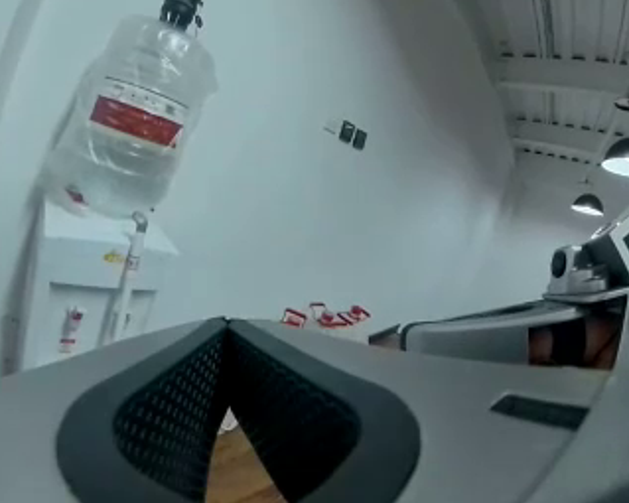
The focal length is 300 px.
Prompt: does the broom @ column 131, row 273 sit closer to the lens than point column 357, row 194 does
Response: Yes.

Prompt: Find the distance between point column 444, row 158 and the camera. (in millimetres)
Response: Estimated at 2359 millimetres.

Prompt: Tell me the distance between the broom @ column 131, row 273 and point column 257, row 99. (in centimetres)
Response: About 70.9 centimetres apart.

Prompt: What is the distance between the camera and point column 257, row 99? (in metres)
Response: 0.914 metres, roughly.

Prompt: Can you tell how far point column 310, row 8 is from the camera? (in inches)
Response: 35.9 inches from the camera.

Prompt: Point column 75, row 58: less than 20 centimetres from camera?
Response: No.

